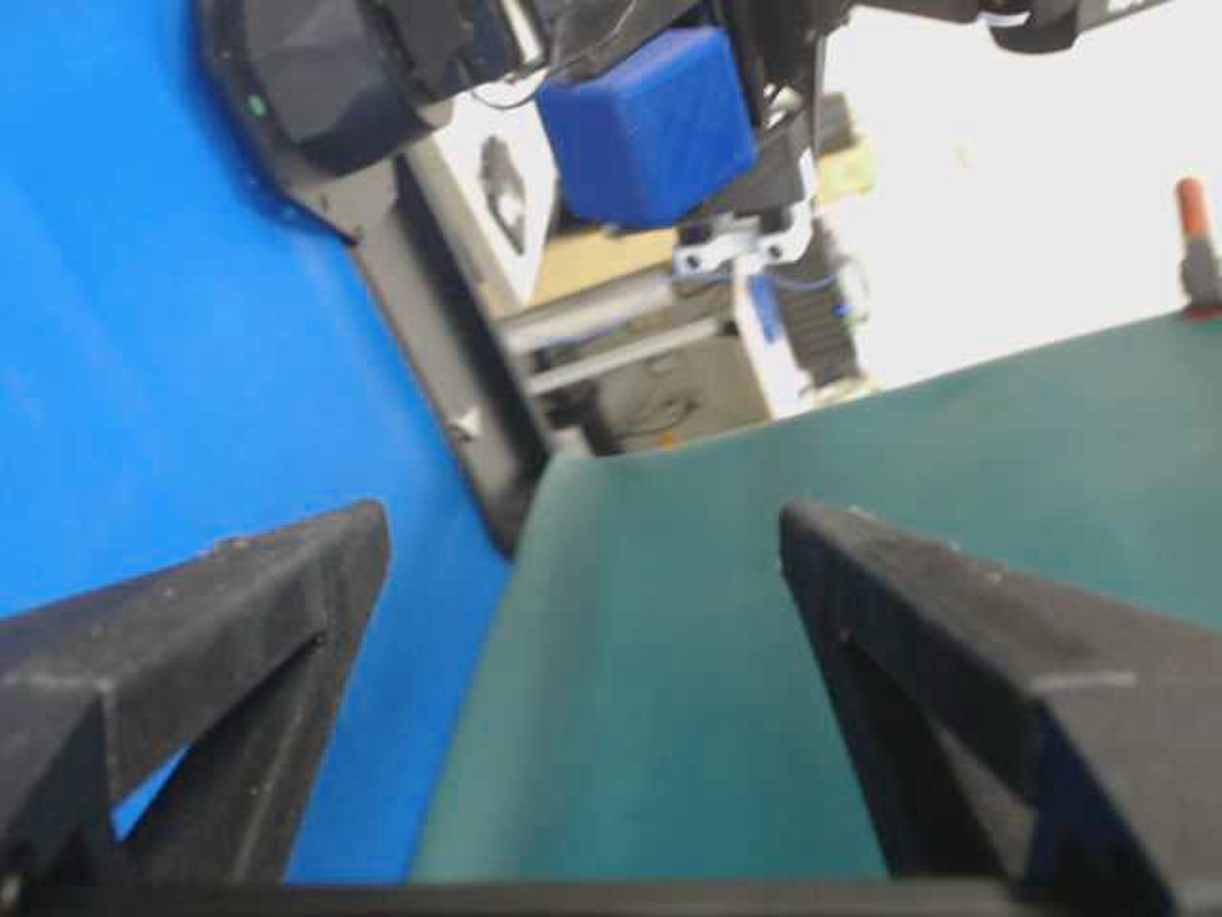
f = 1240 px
Identify whichever of the blue cloth at pixel (205, 381) and the blue block at pixel (652, 138) lies farther from the camera.
=> blue cloth
Judging by the image, how wide do you think the blue block at pixel (652, 138) is (mm)? Leave out the unit.
=> 53
For the log: distance between the blue block at pixel (652, 138) and the blue cloth at pixel (205, 381) (mm)? Leave out the unit.
=> 362
